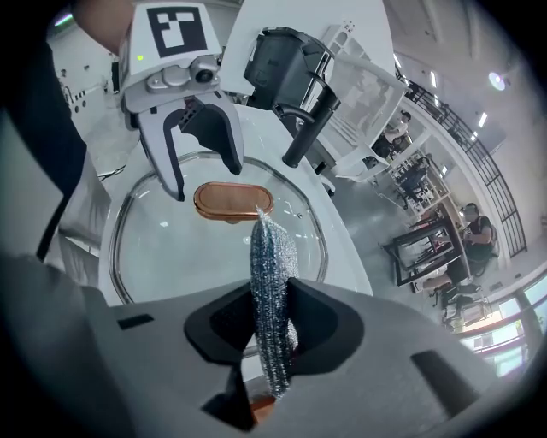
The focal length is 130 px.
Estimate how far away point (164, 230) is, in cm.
13.6
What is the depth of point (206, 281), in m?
0.132
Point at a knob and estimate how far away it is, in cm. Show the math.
Pixel: (232, 201)
Endpoints: (193, 199), (273, 207)
Size in the image = √((273 − 193)² + (207 − 199)²) = 80 px
Real size ≈ 7.3 cm
Distance = focal length × real size / size in the image = 130 × 7.3 / 80 = 11.9 cm
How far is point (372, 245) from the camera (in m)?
1.131
